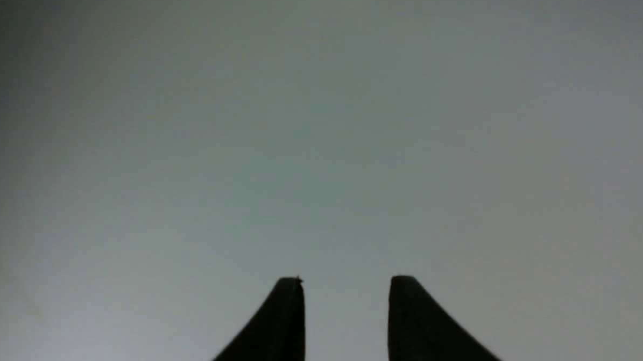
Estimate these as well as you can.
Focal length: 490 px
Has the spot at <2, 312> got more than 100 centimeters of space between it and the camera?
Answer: nope
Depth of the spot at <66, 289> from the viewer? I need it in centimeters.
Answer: I'd estimate 57.9 centimeters.
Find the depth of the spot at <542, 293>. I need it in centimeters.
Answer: I'd say 51.2 centimeters.
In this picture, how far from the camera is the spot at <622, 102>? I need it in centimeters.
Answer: It's about 54.7 centimeters away.
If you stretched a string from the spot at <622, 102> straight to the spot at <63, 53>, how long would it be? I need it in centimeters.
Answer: Just about 68.4 centimeters.
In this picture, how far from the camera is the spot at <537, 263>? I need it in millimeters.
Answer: Roughly 519 millimeters from the viewpoint.
